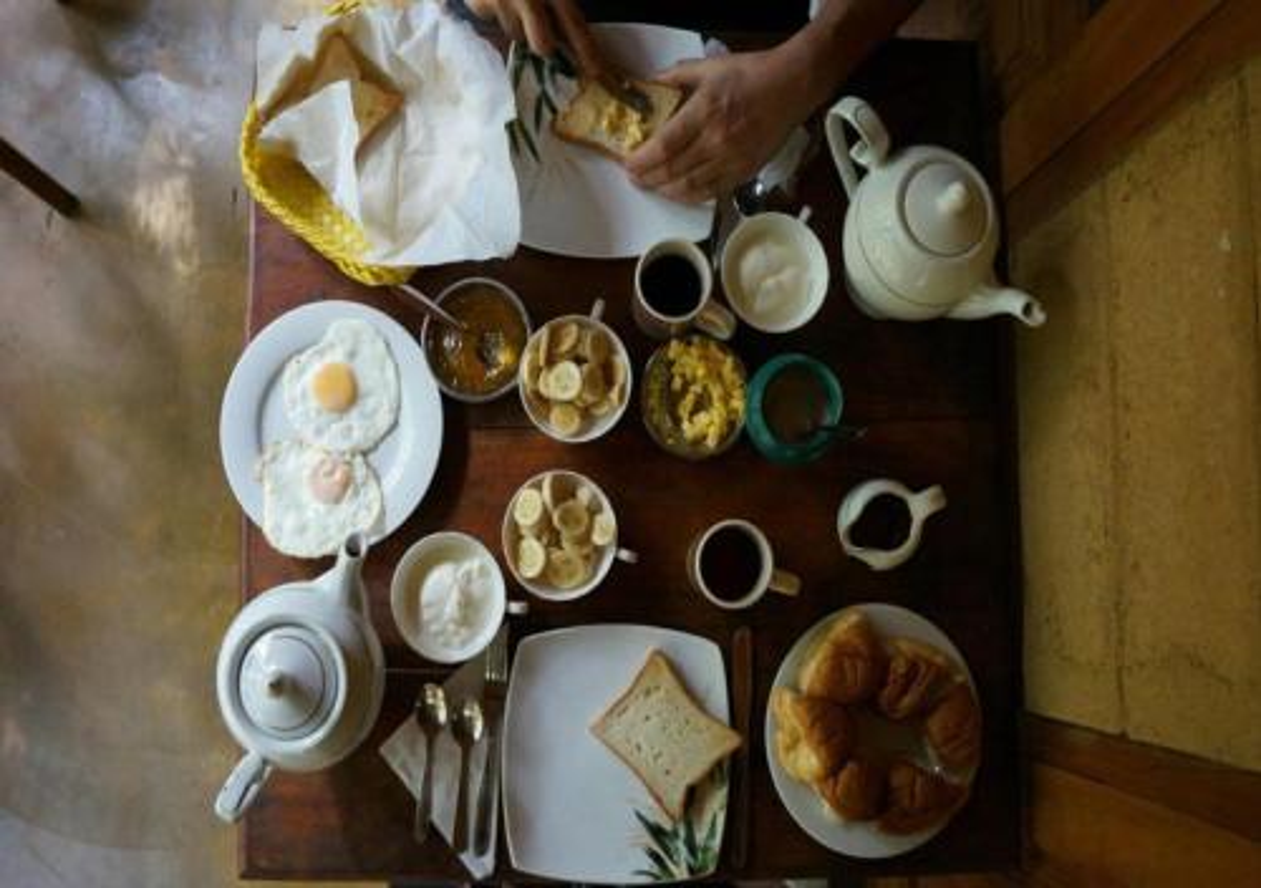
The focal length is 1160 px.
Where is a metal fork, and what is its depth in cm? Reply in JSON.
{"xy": [493, 737], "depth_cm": 96.8}
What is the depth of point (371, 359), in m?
0.989
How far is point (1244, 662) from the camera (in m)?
0.767
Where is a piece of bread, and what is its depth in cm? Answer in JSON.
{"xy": [664, 735], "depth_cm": 95.0}
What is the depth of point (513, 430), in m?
0.990
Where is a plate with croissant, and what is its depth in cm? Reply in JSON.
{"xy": [873, 730], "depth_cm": 96.8}
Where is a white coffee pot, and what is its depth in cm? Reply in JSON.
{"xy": [298, 677], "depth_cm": 82.5}
